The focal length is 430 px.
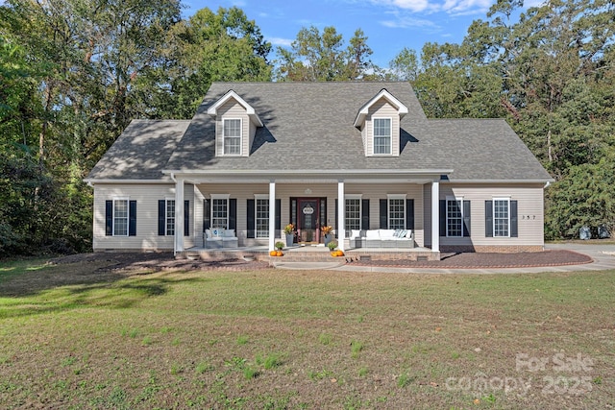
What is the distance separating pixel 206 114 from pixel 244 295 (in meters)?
12.4

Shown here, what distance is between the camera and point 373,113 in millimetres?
17000

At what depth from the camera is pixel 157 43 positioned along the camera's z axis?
27.2 m

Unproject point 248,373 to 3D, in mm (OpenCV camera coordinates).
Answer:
(-684, 1946, 4977)

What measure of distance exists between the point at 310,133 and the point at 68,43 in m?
15.9

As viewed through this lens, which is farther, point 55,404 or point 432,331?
point 432,331

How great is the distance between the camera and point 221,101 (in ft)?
55.6

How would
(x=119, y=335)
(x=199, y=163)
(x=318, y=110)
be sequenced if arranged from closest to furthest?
(x=119, y=335) < (x=199, y=163) < (x=318, y=110)

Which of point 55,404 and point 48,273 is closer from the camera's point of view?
point 55,404

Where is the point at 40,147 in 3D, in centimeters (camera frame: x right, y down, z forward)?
(-1436, -311, 2316)

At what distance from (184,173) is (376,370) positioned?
40.5 feet

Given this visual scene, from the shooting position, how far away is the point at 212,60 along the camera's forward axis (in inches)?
1326

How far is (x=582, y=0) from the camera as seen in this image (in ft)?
118

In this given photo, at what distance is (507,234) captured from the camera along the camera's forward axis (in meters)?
18.8

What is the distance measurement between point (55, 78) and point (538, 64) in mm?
32719

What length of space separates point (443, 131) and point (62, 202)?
19.4 metres

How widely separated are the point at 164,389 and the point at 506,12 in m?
45.3

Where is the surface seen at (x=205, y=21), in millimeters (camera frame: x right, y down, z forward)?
(-10904, -19555, 45812)

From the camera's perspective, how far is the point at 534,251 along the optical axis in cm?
1877

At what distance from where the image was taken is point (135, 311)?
318 inches

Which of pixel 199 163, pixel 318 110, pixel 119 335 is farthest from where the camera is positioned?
pixel 318 110

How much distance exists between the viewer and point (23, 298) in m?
9.42

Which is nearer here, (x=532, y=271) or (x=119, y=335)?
(x=119, y=335)
